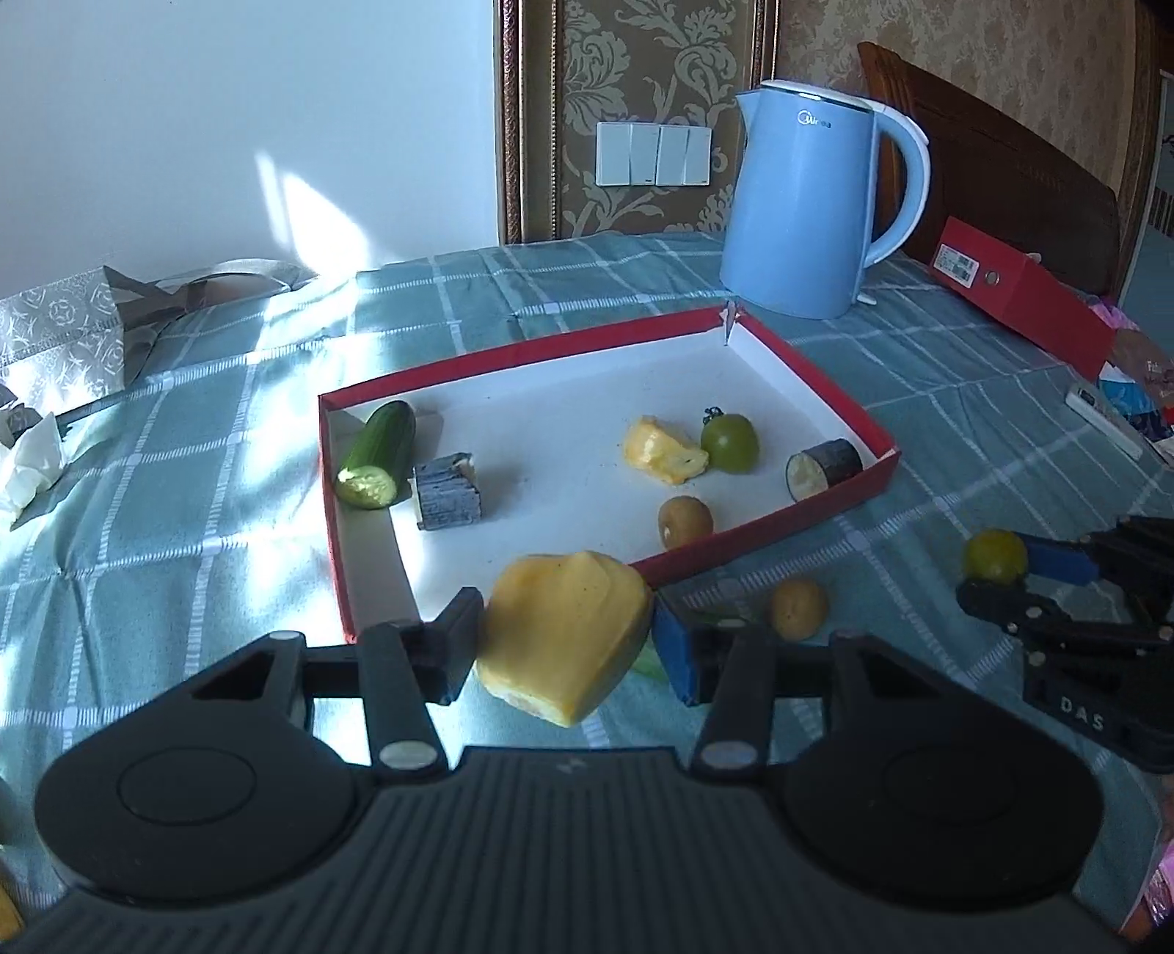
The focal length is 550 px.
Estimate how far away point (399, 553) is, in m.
0.269
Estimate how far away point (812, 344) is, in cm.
45.7
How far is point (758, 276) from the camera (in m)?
0.501
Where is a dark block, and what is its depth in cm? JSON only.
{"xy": [447, 489], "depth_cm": 26.1}
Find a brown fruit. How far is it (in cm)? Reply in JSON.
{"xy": [684, 519], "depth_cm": 26.0}
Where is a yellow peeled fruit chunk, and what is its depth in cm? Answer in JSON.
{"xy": [565, 635], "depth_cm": 13.4}
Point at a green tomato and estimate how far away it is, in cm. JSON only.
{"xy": [729, 442], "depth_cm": 30.2}
